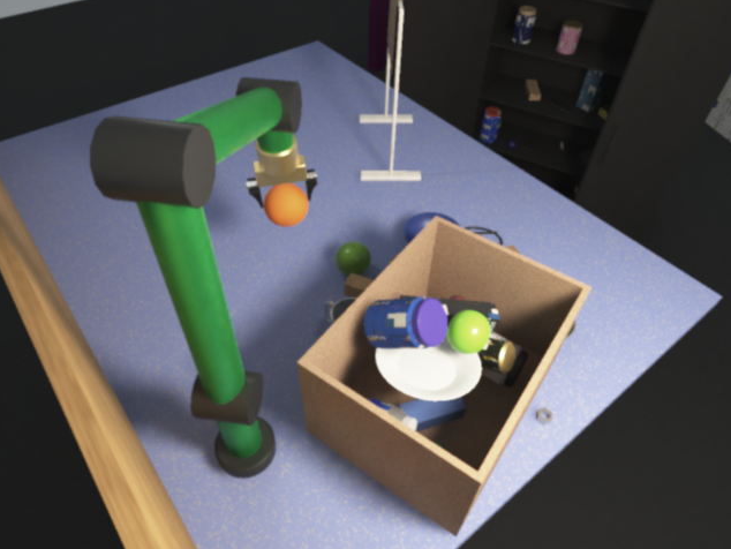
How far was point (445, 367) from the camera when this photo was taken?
87.4cm

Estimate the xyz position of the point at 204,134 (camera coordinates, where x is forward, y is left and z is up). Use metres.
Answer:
(0.484, 0.146, 0.127)

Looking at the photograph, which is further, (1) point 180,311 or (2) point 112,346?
(2) point 112,346

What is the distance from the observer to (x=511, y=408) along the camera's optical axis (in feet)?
3.189

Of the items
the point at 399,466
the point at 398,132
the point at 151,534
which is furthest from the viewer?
the point at 398,132

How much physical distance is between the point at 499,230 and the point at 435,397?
618mm

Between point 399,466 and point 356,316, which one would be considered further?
point 356,316

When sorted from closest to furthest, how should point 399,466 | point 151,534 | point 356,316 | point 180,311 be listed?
point 151,534 → point 180,311 → point 399,466 → point 356,316

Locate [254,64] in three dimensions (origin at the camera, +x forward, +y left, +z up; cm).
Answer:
(184.0, 38.5, 72.8)

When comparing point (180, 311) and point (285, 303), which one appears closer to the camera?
point (180, 311)

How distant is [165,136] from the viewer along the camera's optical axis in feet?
1.480

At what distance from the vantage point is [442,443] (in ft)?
3.036

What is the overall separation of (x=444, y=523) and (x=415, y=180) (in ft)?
2.862

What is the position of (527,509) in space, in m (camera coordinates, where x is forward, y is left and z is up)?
(1.675, -0.510, -0.739)

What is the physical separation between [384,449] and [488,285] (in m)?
0.391

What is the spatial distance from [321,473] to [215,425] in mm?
211

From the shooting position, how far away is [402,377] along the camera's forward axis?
84.8cm

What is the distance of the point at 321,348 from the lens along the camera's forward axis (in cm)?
80.1

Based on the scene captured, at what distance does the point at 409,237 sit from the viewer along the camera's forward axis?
1252 millimetres

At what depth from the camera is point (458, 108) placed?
7.863 feet

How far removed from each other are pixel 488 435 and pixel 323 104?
1.153 meters

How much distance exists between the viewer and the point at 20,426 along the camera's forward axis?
183.1cm

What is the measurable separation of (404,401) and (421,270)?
0.253m
